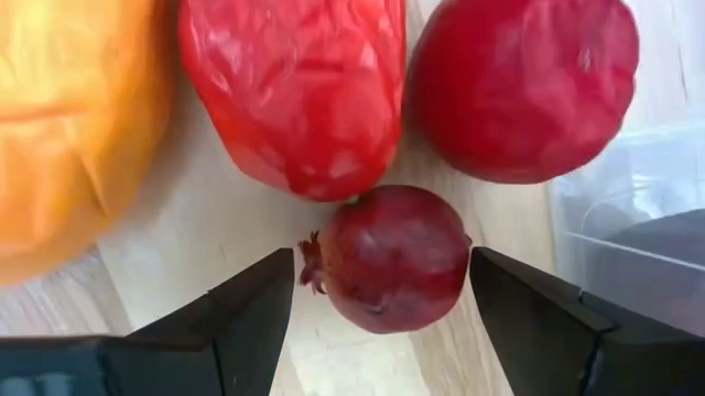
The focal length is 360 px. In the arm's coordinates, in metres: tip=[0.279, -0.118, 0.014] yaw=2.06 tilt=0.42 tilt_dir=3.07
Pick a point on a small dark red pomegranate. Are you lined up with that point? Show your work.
Small dark red pomegranate: at (384, 259)
Where the gripper would land: (388, 264)
Gap right in the picture ≈ -0.003 m
Gap up in the picture ≈ 0.003 m
Picture right, in the arm's axes = (cos(yaw), sin(yaw)) = (cos(2.06), sin(2.06)) = (-0.470, 0.883)
Picture up, in the arm's axes = (-sin(yaw), cos(yaw)) = (-0.883, -0.470)
Move = gap right × picture right + gap up × picture up = -0.003 × (-0.470, 0.883) + 0.003 × (-0.883, -0.470) = (-0.001, -0.004) m
Target = tip + move = (0.279, -0.118) + (-0.001, -0.004) = (0.278, -0.122) m
Distance to move = √((-0.001)² + (-0.004)²) = 0.004 m
Lined up (within 0.02 m)? 0.004 < 0.02, so yes
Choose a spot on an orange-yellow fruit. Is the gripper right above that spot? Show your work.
Orange-yellow fruit: at (66, 131)
Where the gripper would land: (388, 264)
Gap right in the picture ≈ -0.078 m
Gap up in the picture ≈ 0.035 m
Picture right, in the arm's axes = (cos(yaw), sin(yaw)) = (cos(2.06), sin(2.06)) = (-0.470, 0.883)
Picture up, in the arm's axes = (-sin(yaw), cos(yaw)) = (-0.883, -0.470)
Move = gap right × picture right + gap up × picture up = -0.078 × (-0.470, 0.883) + 0.035 × (-0.883, -0.470) = (0.006, -0.085) m
Target = tip + move = (0.279, -0.118) + (0.006, -0.085) = (0.285, -0.203) m
Distance to move = √(0.006² + (-0.085)²) = 0.085 m
Lined up (within 0.02 m)? 0.085 ≥ 0.02, so no
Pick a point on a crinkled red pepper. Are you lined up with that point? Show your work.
Crinkled red pepper: at (297, 94)
Where the gripper would land: (388, 264)
Gap right in the picture ≈ -0.029 m
Gap up in the picture ≈ 0.045 m
Picture right, in the arm's axes = (cos(yaw), sin(yaw)) = (cos(2.06), sin(2.06)) = (-0.470, 0.883)
Picture up, in the arm's axes = (-sin(yaw), cos(yaw)) = (-0.883, -0.470)
Move = gap right × picture right + gap up × picture up = -0.029 × (-0.470, 0.883) + 0.045 × (-0.883, -0.470) = (-0.026, -0.047) m
Target = tip + move = (0.279, -0.118) + (-0.026, -0.047) = (0.253, -0.165) m
Distance to move = √((-0.026)² + (-0.047)²) = 0.054 m
Lined up (within 0.02 m)? 0.054 ≥ 0.02, so no
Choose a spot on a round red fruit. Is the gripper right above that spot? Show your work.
Round red fruit: at (523, 89)
Where the gripper would land: (388, 264)
Gap right in the picture ≈ 0.029 m
Gap up in the picture ≈ 0.049 m
Picture right, in the arm's axes = (cos(yaw), sin(yaw)) = (cos(2.06), sin(2.06)) = (-0.470, 0.883)
Picture up, in the arm's axes = (-sin(yaw), cos(yaw)) = (-0.883, -0.470)
Move = gap right × picture right + gap up × picture up = 0.029 × (-0.470, 0.883) + 0.049 × (-0.883, -0.470) = (-0.057, 0.003) m
Target = tip + move = (0.279, -0.118) + (-0.057, 0.003) = (0.222, -0.115) m
Distance to move = √((-0.057)² + 0.003²) = 0.057 m
Lined up (within 0.02 m)? 0.057 ≥ 0.02, so no
